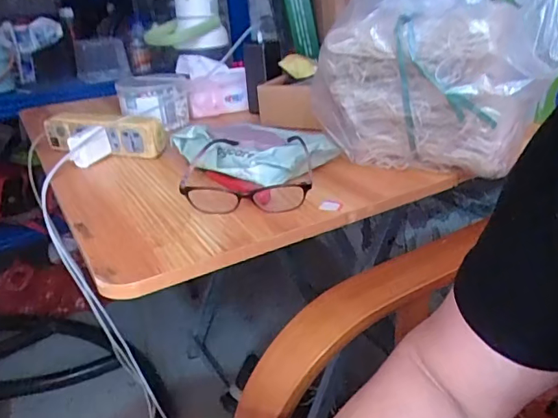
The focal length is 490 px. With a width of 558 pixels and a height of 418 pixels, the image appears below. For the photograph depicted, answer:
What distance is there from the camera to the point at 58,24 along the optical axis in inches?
72.41

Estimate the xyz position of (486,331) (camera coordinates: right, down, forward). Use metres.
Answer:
(0.135, 0.079, 0.317)

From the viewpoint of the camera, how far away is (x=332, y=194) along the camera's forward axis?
0.560 m

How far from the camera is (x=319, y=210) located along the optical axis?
53.4cm

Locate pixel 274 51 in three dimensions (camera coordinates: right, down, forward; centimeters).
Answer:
(-0.8, -29.2, 90.8)

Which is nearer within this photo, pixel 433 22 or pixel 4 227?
pixel 433 22

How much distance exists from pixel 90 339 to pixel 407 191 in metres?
1.181

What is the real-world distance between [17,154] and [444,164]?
5.899 feet

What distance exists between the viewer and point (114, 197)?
2.004 feet

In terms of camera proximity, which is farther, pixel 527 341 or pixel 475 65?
pixel 475 65

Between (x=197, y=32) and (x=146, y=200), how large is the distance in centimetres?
54.2

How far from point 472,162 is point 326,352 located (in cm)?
27.4

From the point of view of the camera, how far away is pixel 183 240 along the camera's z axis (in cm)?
49.8

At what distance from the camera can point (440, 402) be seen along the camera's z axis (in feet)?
1.162

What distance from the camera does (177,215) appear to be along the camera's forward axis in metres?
0.546

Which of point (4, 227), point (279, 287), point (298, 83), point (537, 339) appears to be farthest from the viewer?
point (4, 227)

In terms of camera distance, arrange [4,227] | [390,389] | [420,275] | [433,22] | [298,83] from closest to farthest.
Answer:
[390,389], [433,22], [420,275], [298,83], [4,227]

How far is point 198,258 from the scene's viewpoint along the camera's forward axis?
462mm

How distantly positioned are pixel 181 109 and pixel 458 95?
498 mm

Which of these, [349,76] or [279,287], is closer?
[349,76]

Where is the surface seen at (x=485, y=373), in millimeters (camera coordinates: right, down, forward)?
(140, 112, 333)

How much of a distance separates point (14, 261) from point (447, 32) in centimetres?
156.9

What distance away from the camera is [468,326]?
1.083ft
